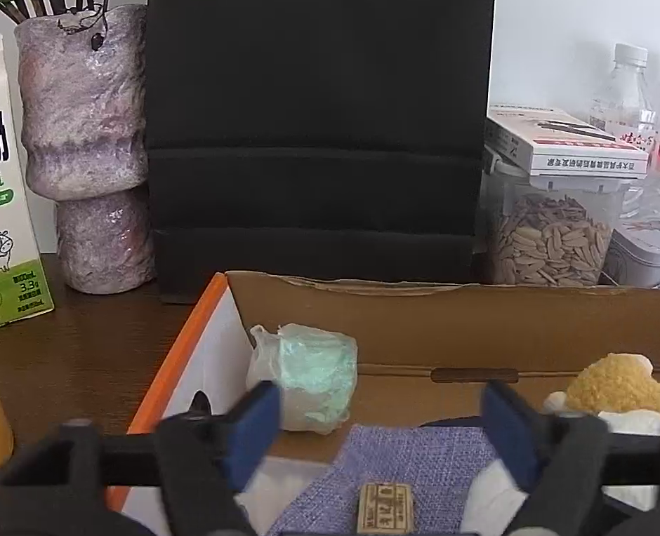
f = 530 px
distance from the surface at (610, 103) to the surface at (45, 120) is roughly 0.493 m
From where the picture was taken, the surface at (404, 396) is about 0.321 m away.
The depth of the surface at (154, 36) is 0.346 m.
